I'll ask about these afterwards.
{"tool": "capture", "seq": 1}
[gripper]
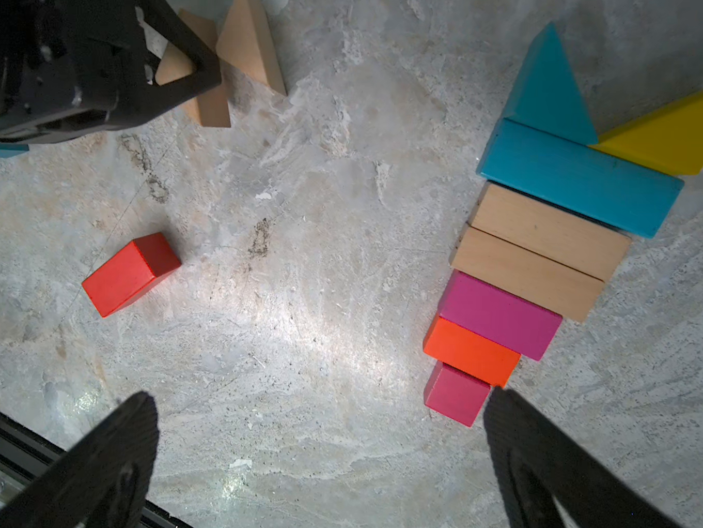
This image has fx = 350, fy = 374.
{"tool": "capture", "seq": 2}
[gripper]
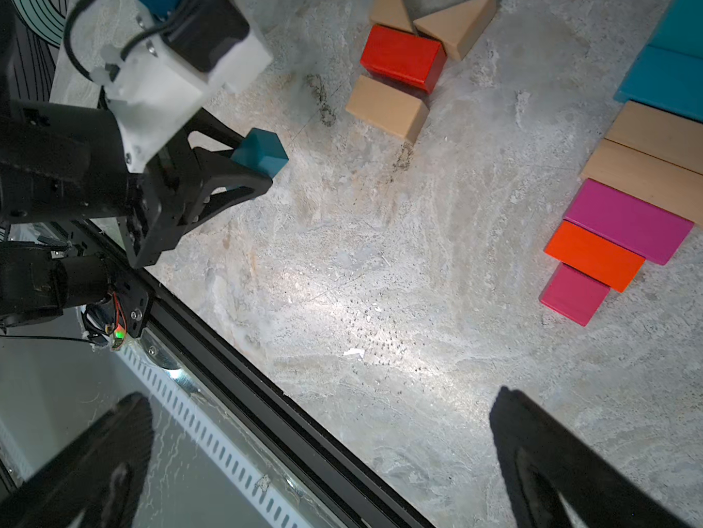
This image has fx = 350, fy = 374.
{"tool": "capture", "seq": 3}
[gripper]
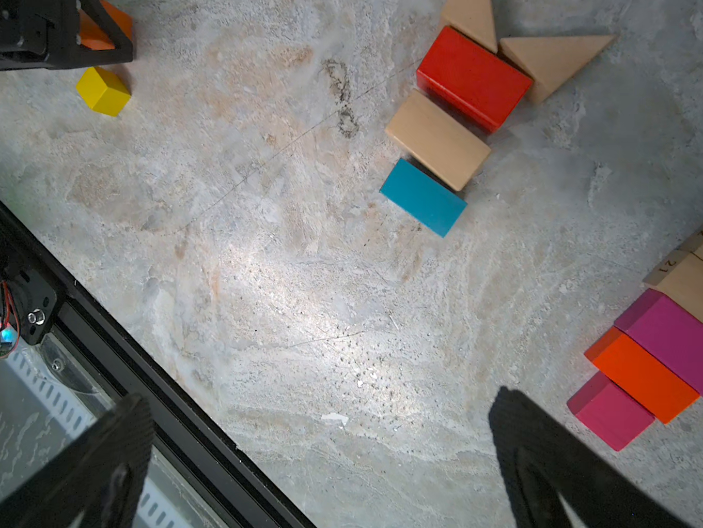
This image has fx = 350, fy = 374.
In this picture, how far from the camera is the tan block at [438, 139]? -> 21.3 cm
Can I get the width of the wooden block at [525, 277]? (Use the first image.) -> 2.4 cm
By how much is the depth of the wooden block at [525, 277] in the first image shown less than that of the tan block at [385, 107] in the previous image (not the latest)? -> 8.6 cm
